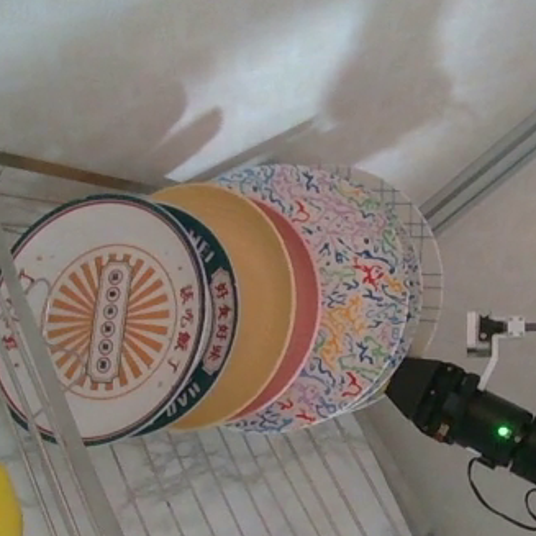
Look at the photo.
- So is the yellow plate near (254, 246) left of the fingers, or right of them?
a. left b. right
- a.
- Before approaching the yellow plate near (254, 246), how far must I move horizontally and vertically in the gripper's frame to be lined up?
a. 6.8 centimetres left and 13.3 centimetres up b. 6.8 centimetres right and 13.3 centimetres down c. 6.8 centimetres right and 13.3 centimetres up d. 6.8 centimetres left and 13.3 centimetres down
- d.
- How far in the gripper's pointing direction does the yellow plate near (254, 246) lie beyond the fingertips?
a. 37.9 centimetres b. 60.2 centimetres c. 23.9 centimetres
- a.
